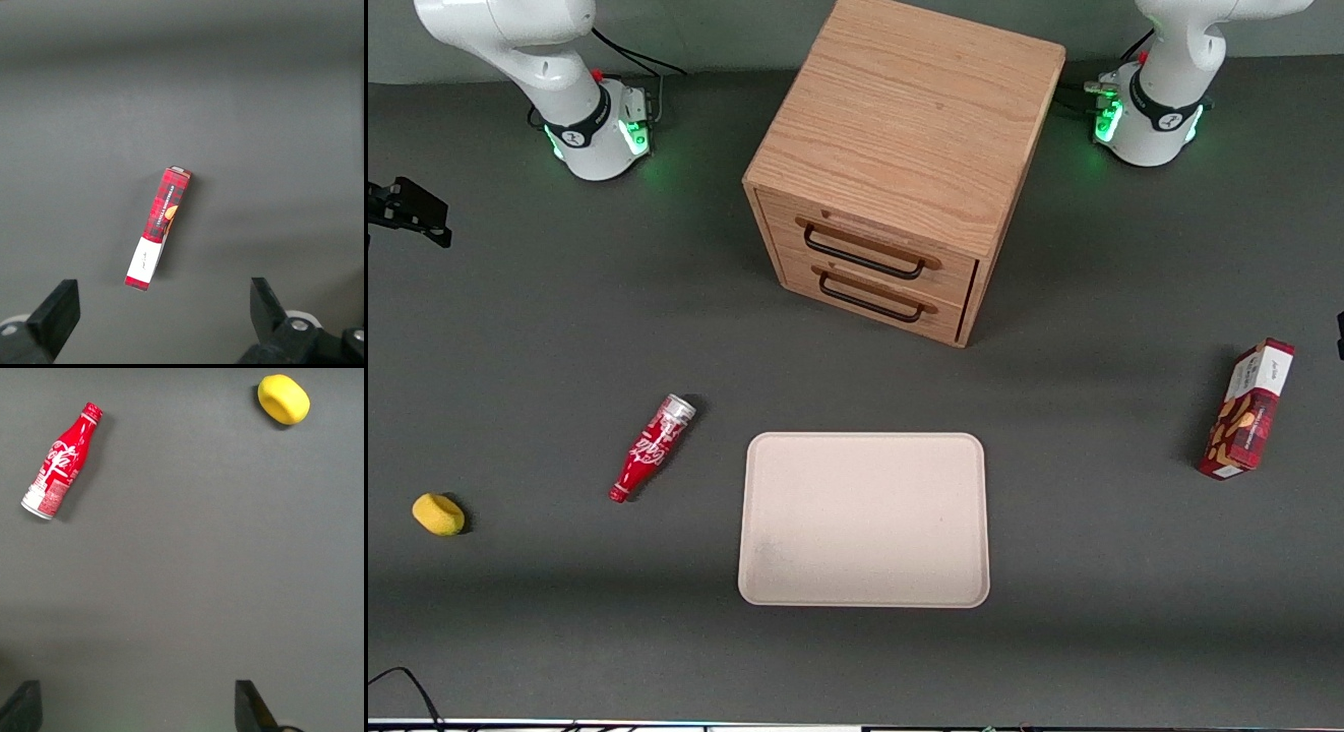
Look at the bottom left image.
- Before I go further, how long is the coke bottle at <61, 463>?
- About 18.7cm.
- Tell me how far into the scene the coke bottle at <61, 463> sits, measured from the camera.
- About 48.9cm.
